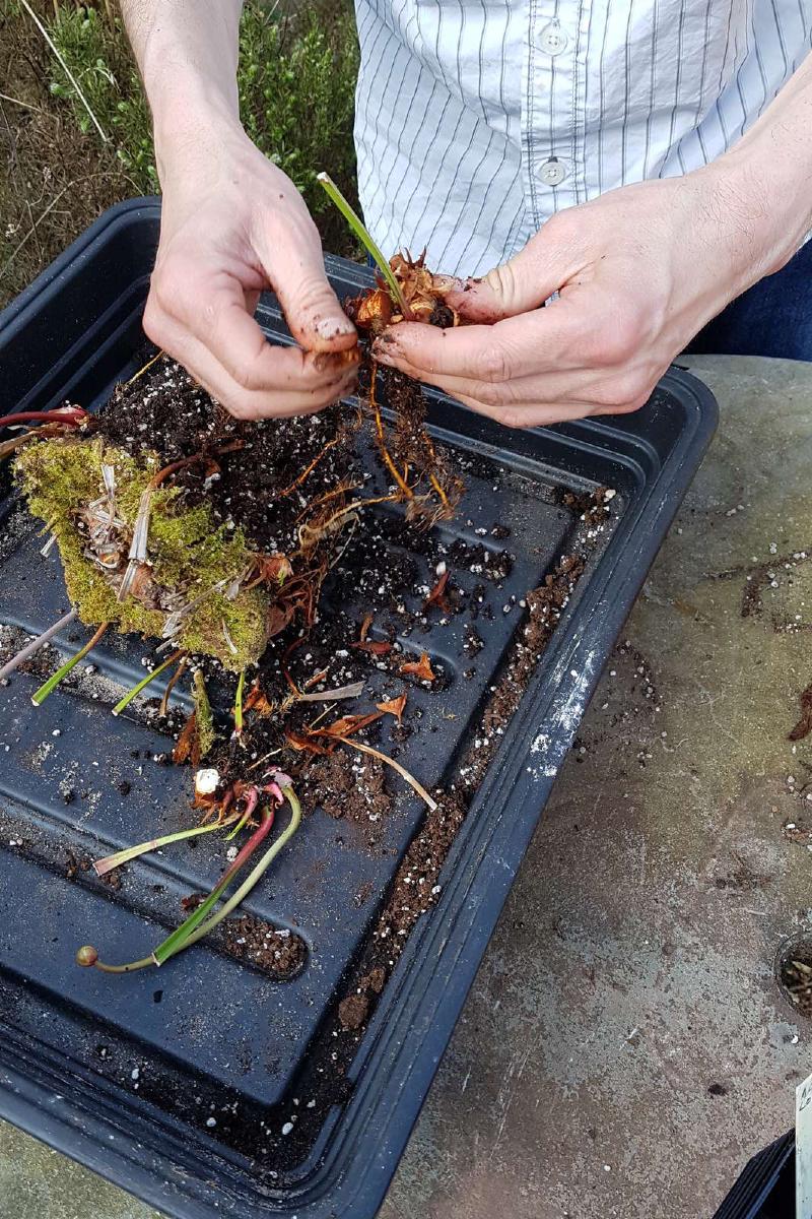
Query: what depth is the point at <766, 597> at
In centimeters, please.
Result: ~81.9 centimeters
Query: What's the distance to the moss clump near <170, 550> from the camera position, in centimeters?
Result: ~64.3 centimeters
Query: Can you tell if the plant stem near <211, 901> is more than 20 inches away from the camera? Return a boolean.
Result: True
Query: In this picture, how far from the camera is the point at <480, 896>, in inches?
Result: ~24.3 inches
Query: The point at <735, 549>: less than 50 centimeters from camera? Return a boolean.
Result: False
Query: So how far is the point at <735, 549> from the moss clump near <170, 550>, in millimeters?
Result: ~391 millimeters
